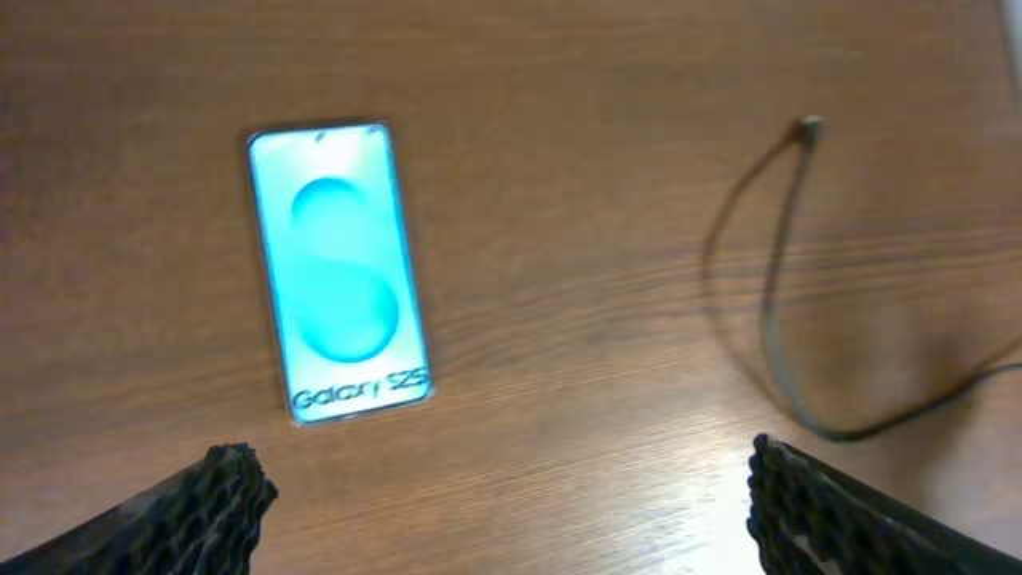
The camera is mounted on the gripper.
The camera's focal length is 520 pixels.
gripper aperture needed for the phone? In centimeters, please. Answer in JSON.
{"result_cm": 7.1}
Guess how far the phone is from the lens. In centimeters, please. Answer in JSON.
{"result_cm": 26.7}
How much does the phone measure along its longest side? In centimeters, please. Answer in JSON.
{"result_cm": 14.9}
